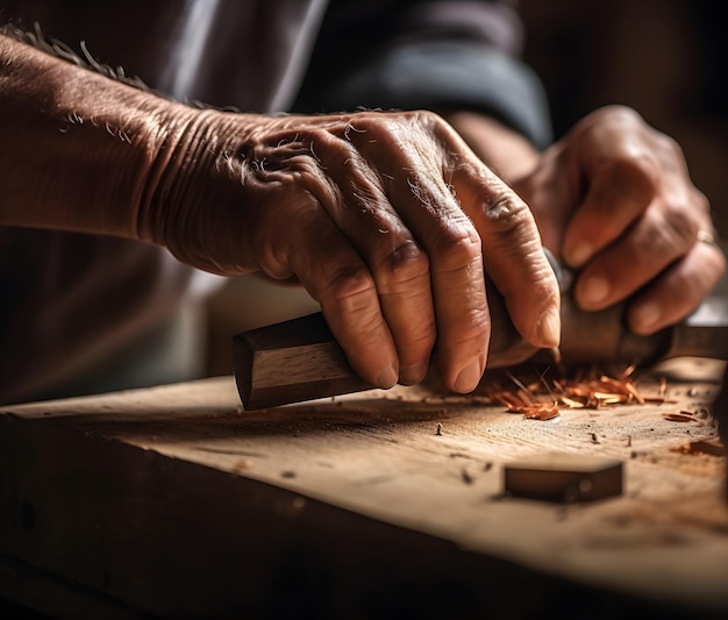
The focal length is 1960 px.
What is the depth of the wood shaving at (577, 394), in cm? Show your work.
Endpoints: (481, 395), (666, 393)
True size ≈ 6.6 cm
Apparent size = √((666 - 481)² + (395 - 393)²) = 185 px
Depth = focal length · true size / apparent size = 1960 · 6.6 / 185 = 69.9 cm
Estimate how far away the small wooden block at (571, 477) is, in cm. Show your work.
Endpoints: (503, 477), (623, 477)
True size ≈ 3.4 cm
Apparent size = 623 - 503 = 120 px
Depth = focal length · true size / apparent size = 1960 · 3.4 / 120 = 55.5 cm
